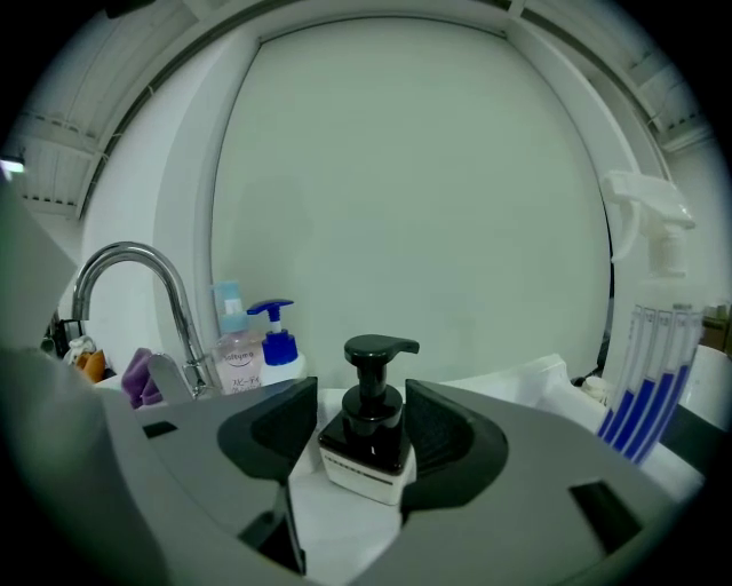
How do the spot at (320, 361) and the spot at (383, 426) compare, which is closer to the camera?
the spot at (383, 426)
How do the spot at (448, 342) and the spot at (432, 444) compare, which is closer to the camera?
the spot at (432, 444)
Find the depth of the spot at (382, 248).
approx. 37.9 centimetres
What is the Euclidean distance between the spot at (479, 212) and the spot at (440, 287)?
approx. 22.0 centimetres
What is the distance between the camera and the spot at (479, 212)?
approx. 35.4 centimetres
